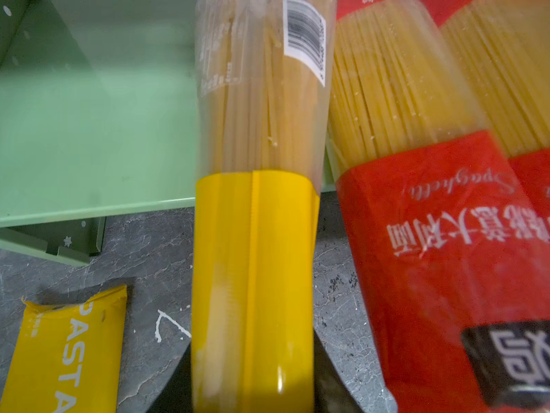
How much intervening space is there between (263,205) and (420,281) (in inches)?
2.42

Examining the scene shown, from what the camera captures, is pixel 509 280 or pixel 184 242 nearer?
pixel 509 280

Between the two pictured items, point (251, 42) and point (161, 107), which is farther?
point (161, 107)

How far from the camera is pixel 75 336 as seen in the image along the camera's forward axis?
176 millimetres

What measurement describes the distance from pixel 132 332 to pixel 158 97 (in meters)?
0.191

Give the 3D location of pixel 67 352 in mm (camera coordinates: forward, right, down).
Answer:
(172, -164, 108)

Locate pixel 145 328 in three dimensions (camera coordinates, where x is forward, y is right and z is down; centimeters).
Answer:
(20.4, -11.8, 10.4)

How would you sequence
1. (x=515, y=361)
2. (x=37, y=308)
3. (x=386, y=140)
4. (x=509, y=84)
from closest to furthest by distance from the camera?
(x=515, y=361) → (x=386, y=140) → (x=509, y=84) → (x=37, y=308)

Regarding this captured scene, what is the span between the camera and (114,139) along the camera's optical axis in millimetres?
127

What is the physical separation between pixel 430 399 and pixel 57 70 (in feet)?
0.809

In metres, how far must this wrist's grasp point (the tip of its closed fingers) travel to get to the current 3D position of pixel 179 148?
0.098

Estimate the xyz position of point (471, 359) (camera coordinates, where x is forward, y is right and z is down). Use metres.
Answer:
(0.073, 0.056, 0.041)

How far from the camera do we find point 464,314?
0.076 meters

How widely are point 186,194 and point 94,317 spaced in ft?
0.498

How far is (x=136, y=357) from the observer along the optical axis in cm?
19.6

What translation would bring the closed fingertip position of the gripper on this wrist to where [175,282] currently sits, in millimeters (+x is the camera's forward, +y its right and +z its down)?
(124, -90, 22)

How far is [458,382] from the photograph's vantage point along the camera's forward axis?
2.91 inches

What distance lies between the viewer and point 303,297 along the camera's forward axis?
2.39 inches

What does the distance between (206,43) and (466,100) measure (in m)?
0.120

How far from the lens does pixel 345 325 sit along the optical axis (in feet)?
0.740

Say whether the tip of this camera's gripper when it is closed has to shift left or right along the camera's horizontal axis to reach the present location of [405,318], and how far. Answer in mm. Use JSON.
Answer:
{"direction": "right", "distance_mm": 53}

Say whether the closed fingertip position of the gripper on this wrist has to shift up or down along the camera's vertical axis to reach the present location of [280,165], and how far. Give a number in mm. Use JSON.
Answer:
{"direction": "up", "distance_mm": 59}

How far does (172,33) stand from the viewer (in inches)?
6.38

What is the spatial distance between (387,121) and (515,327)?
8.0cm

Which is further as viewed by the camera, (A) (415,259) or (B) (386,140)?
(B) (386,140)

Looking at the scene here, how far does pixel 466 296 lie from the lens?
77mm

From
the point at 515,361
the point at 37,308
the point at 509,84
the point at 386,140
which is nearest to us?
the point at 515,361
